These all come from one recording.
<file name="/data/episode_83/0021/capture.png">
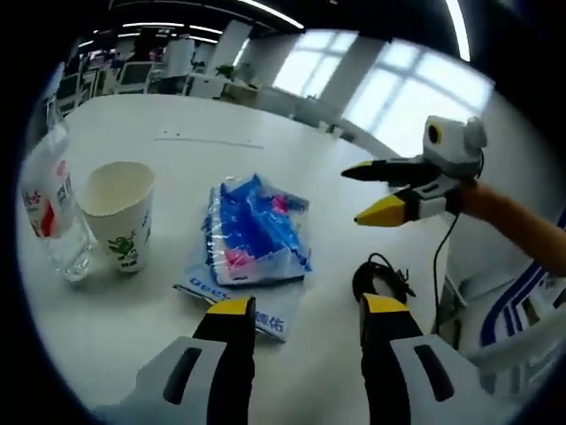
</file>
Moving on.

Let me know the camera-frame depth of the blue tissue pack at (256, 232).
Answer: Approx. 7.5 inches
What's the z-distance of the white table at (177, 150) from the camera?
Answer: Approx. 11.4 inches
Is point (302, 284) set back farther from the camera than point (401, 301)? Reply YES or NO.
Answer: NO
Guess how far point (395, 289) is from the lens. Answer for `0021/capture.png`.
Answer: Approx. 10.6 inches
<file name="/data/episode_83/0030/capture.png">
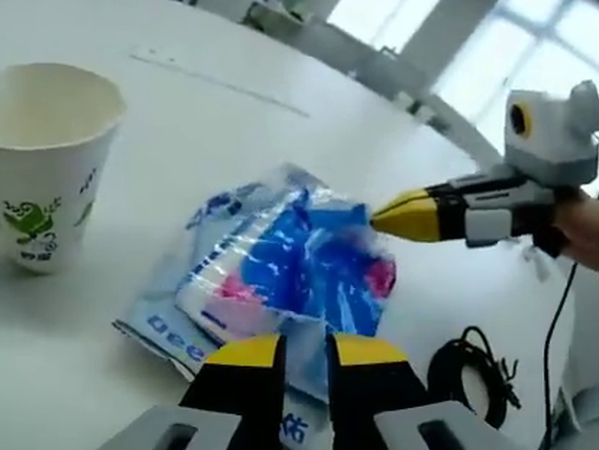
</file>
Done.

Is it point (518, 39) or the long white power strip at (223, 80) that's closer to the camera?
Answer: The long white power strip at (223, 80)
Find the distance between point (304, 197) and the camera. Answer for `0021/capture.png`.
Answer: Approx. 14.6 inches
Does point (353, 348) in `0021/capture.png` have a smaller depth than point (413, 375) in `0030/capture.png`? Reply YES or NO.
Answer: NO
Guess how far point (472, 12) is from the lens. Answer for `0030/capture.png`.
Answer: Approx. 81.3 inches
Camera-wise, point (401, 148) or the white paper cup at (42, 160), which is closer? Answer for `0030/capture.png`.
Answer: The white paper cup at (42, 160)
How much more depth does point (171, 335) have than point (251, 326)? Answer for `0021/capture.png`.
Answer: Approx. 0.8 inches
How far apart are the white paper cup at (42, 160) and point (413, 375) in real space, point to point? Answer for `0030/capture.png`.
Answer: Approx. 5.1 inches
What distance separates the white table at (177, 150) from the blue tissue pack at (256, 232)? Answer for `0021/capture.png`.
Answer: Approx. 10.3 inches
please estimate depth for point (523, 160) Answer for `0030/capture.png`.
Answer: Approx. 7.1 inches
